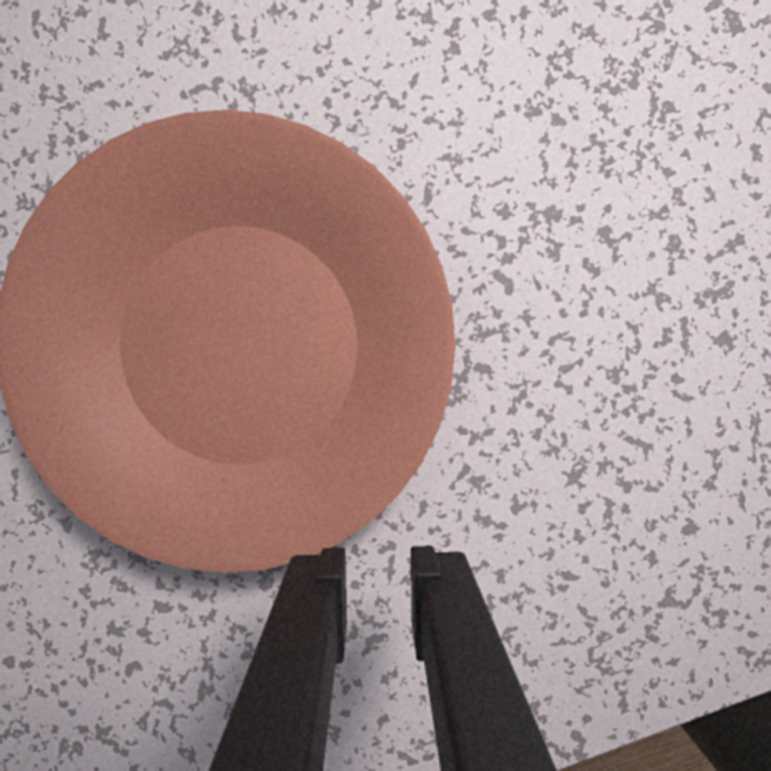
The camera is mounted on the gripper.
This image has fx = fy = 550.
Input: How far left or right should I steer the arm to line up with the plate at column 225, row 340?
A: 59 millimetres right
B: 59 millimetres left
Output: B: 59 millimetres left
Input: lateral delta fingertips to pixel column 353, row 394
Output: 9 millimetres left
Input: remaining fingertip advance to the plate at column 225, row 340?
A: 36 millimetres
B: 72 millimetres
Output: B: 72 millimetres
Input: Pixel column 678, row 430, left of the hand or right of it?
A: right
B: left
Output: A: right
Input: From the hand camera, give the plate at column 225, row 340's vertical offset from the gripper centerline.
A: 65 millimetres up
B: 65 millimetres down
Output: A: 65 millimetres up
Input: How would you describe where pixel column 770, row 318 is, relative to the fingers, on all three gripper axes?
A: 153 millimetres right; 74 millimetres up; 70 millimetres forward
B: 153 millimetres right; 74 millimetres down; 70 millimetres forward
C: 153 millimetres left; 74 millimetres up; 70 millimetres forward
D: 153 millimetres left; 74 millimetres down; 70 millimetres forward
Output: A: 153 millimetres right; 74 millimetres up; 70 millimetres forward
